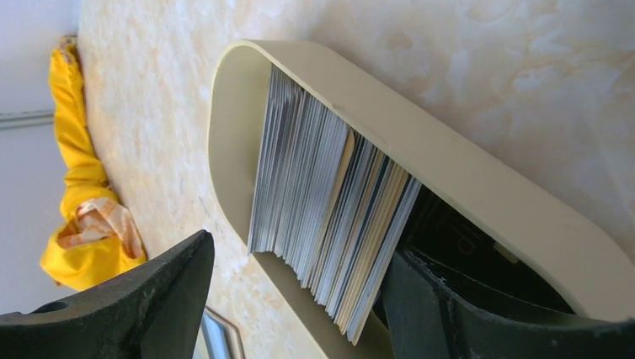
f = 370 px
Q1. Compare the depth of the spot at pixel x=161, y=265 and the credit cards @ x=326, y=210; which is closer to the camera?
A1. Looks like the spot at pixel x=161, y=265.

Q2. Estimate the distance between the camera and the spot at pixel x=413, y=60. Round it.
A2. Roughly 6 inches from the viewpoint.

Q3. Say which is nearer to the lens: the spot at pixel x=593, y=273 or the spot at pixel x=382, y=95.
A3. The closer one is the spot at pixel x=593, y=273.

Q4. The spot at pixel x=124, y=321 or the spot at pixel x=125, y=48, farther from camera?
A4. I'd go with the spot at pixel x=125, y=48.

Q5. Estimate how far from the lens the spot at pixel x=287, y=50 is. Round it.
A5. The spot at pixel x=287, y=50 sits about 6 inches away.

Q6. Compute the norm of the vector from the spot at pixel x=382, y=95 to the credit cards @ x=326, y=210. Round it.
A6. My estimate is 2 inches.

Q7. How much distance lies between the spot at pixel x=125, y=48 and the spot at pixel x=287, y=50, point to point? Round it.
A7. Straight line: 14 inches.

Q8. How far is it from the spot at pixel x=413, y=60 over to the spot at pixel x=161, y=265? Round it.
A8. Around 4 inches.

